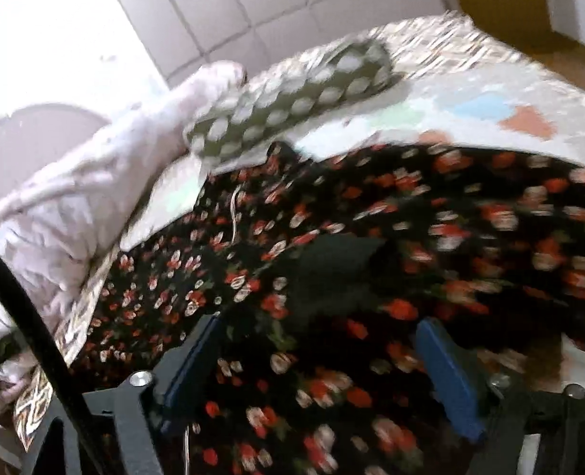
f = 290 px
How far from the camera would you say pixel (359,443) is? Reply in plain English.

The scene depth at pixel (359,443) is 0.142 m.

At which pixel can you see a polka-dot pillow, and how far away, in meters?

(291,100), 0.486 m

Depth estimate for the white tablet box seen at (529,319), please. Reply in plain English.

There isn't a white tablet box in this view.

